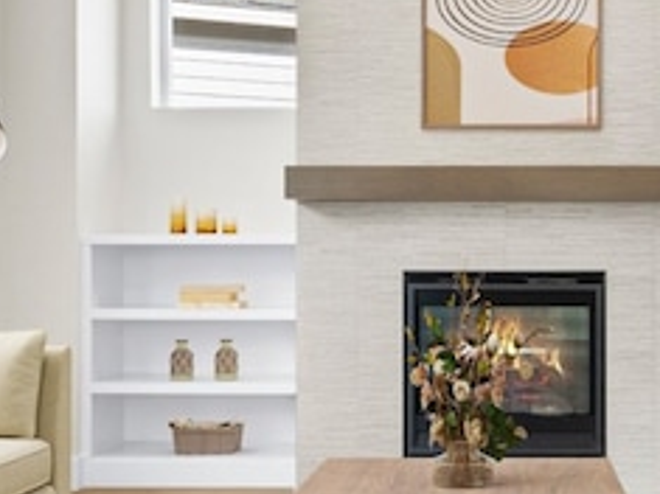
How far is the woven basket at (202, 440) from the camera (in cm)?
590.2
